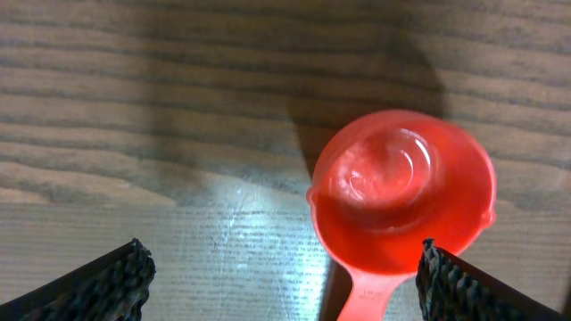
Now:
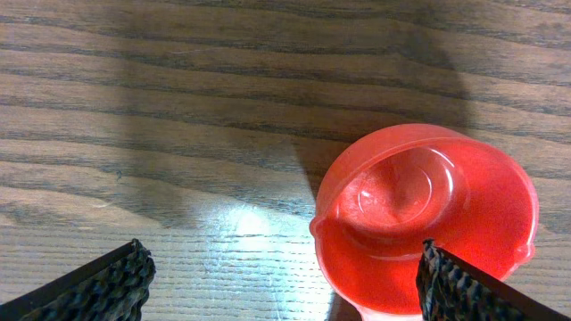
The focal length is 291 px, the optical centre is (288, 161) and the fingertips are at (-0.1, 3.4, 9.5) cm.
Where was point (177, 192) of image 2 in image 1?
[191, 173]
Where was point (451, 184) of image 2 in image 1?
[429, 164]
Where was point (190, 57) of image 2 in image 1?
[205, 56]
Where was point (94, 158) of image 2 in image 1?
[119, 143]
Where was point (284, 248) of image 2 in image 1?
[285, 223]
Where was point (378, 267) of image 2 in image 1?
[368, 238]
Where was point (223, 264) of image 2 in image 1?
[230, 238]
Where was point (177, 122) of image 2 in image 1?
[193, 112]
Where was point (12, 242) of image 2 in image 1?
[45, 219]
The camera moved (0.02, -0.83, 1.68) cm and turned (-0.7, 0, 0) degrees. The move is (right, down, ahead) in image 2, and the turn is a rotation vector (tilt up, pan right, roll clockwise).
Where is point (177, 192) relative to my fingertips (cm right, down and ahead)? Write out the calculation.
Same point in image 1: (191, 173)
Lens distortion: small
Without the rotation = (191, 173) rotated by (0.7, 0, 0) degrees = (191, 169)
Disparity in y = 169 - 192 = -23 px
Pixels from centre = 169 - 161 = 8 px
Depth = (focal length × move down - pixels from centre × move ahead) / disparity = (291 × (-0.83) - 8 × 1.68) / (-23) = (-241.53 - 13.44) / (-23) = -254.97 / (-23) = 11.1 cm
Right of the camera = (x - centre x) × depth / focal length = (177 - 288) × 11.1 / 291 = -4.2 cm
Down from the camera = (y - centre y) × depth / focal length = (192 - 161) × 11.1 / 291 = 1.2 cm
Offset = (right, down, depth) - fingertips = (-4.2, 1.2, 11.1) - (-0.1, 3.4, 9.5) = (-4.1, -2.2, 1.6) cm
Between the fingers? no
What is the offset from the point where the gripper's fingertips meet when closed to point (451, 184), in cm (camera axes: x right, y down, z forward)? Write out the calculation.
Same point in image 1: (429, 164)
Lens distortion: small
Without the rotation = (429, 164) rotated by (0.7, 0, 0) degrees = (429, 160)
Disparity in y = 160 - 184 = -24 px
Pixels from centre = 160 - 161 = -1 px
Depth = (focal length × move down - pixels from centre × move ahead) / disparity = (291 × (-0.83) - (-1) × 1.68) / (-24) = (-241.53 - (-1.68)) / (-24) = -239.85 / (-24) = 10.0 cm
Right of the camera = (x - centre x) × depth / focal length = (451 - 288) × 10.0 / 291 = 5.6 cm
Down from the camera = (y - centre y) × depth / focal length = (184 - 161) × 10.0 / 291 = 0.8 cm
Offset = (right, down, depth) - fingertips = (5.6, 0.8, 10.0) - (-0.1, 3.4, 9.5) = (5.7, -2.6, 0.5) cm
Between the fingers? no
